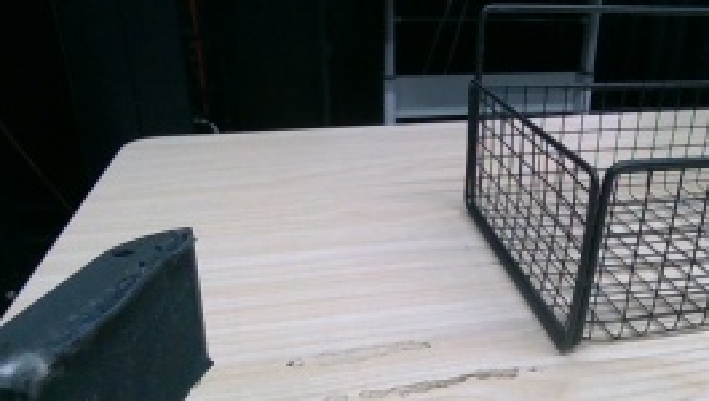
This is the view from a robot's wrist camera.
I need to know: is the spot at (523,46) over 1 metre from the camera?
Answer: Yes
